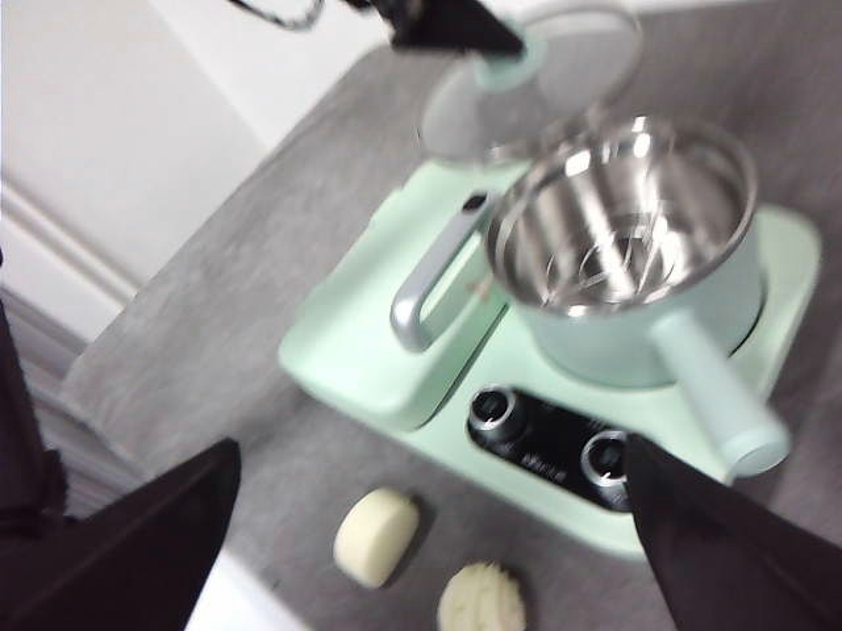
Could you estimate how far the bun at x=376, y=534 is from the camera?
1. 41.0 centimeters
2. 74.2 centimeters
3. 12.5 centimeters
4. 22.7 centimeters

1. 41.0 centimeters

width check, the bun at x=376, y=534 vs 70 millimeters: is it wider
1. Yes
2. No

2. No

